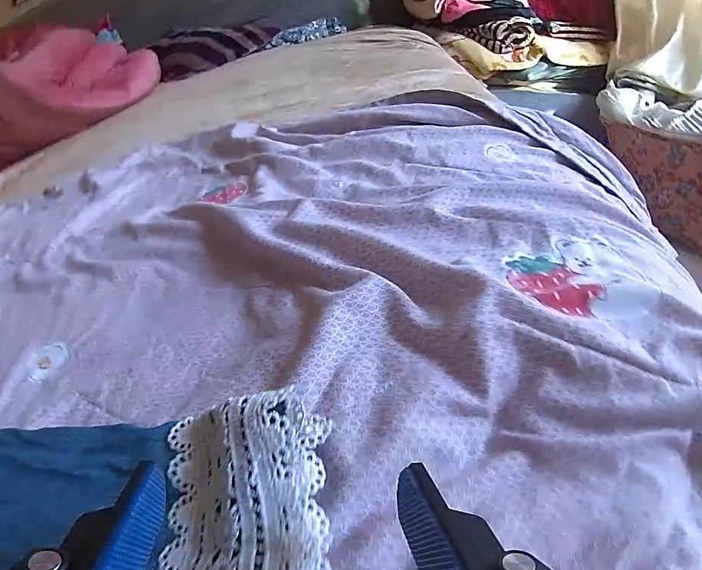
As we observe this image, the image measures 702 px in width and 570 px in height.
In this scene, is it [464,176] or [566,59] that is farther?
[566,59]

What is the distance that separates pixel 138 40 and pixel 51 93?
893mm

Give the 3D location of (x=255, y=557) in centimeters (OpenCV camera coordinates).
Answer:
(-3.0, 8.9, 13.1)

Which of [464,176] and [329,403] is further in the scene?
[464,176]

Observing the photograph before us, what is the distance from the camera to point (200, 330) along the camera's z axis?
10.99 inches

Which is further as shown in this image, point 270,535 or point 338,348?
point 338,348

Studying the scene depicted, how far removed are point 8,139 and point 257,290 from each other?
1329 millimetres

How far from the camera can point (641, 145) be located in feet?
3.419

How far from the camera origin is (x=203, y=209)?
1.234 ft

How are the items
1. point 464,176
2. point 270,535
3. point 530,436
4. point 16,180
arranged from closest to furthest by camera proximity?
point 270,535 < point 530,436 < point 464,176 < point 16,180

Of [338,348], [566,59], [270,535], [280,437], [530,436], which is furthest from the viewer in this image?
[566,59]

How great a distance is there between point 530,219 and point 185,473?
0.260m

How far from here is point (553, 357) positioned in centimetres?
20.2

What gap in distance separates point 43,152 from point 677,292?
139.2 cm

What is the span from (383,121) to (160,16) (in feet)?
5.757

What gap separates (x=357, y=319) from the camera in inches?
9.16

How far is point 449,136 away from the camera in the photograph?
1.468ft

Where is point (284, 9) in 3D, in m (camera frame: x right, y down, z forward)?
(-0.226, -1.166, 1.680)

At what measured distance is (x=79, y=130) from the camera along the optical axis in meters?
1.115

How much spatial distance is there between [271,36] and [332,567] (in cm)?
178.0

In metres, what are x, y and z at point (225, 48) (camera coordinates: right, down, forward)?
(-0.410, -0.868, 1.472)

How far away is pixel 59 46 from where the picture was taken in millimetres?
1127

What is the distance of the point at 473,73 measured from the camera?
51.49 inches
